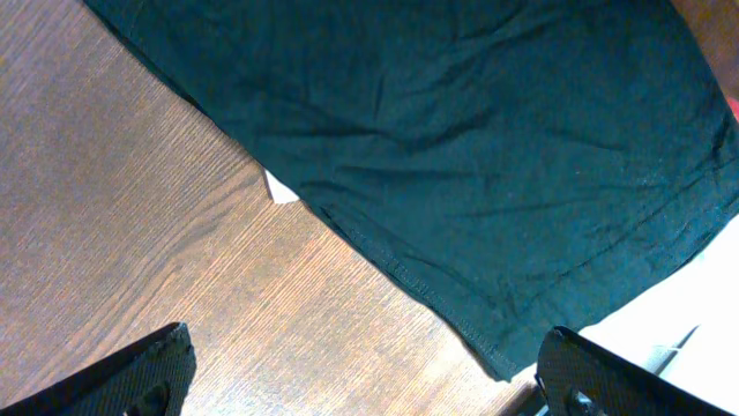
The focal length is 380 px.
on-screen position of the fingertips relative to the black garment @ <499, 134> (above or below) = below
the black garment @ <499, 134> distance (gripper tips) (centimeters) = 25.6
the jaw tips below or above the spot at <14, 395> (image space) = above
